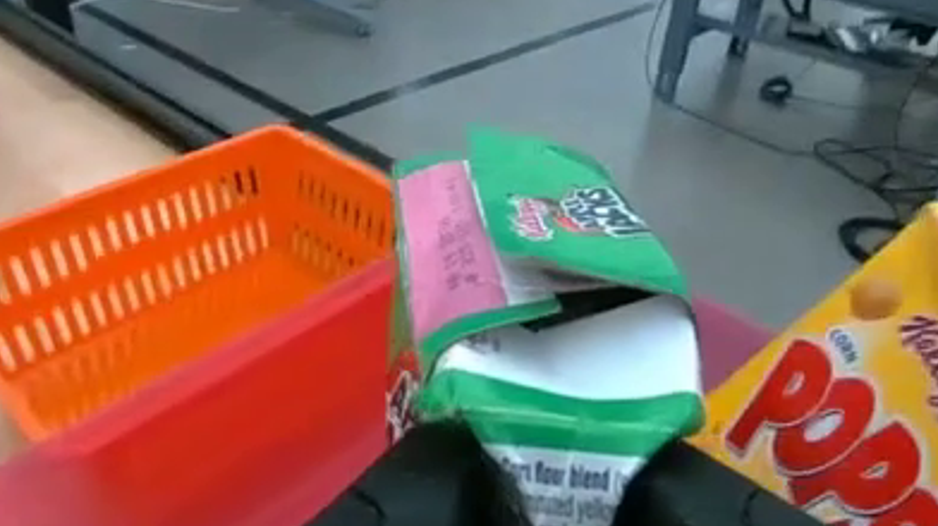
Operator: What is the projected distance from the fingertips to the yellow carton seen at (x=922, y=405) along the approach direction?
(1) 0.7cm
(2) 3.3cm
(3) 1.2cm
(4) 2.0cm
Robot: (2)
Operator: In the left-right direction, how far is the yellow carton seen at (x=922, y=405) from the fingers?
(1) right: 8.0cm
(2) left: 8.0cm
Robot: (1)
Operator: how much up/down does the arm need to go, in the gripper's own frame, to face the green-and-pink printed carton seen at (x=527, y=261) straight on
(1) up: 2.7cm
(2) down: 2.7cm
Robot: (1)
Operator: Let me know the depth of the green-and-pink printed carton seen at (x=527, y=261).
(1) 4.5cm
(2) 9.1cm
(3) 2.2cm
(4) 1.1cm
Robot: (2)
